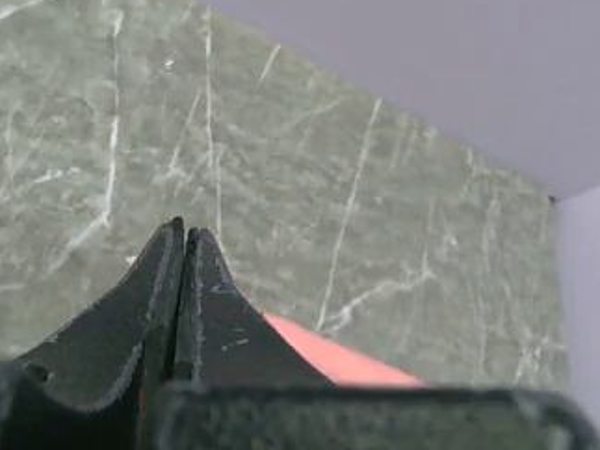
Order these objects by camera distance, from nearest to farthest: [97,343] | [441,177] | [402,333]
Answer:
1. [97,343]
2. [402,333]
3. [441,177]

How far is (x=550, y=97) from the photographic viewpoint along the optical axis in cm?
84.8

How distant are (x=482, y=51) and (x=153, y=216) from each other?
0.40 meters

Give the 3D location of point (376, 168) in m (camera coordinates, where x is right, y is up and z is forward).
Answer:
(0.083, 0.064, 0.821)

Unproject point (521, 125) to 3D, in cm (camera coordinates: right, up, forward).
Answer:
(26.5, 12.2, 90.5)

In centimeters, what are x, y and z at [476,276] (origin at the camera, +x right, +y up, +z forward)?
(20.2, -5.7, 88.2)

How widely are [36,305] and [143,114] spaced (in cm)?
20.0

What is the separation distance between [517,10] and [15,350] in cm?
55.0

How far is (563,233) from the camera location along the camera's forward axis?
1.05m

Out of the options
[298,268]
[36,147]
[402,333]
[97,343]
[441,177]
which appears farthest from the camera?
[441,177]

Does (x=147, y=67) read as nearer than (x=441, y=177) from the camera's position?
Yes

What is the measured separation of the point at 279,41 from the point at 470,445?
772 mm

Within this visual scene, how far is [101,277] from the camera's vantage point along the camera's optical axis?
565mm

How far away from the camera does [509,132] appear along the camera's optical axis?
92.0cm

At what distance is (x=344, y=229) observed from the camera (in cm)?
75.9

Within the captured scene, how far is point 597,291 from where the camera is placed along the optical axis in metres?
0.98

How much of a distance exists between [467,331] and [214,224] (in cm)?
33.9

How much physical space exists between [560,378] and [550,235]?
7.52 inches

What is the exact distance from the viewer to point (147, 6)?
67.2cm

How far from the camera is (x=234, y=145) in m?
0.69

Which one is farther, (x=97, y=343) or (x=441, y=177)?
(x=441, y=177)

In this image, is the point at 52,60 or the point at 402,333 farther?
the point at 402,333

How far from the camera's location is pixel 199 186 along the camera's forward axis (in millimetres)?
653
